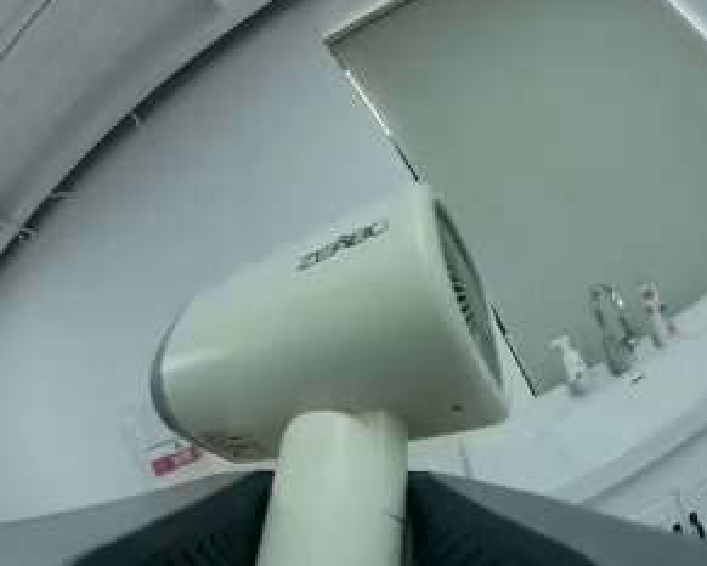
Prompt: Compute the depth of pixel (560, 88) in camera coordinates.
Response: 1.21m.

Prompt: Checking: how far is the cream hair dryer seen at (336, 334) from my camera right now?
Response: 0.08m.

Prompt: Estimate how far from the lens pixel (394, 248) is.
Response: 0.08m.

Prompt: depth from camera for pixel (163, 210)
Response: 1.53m.

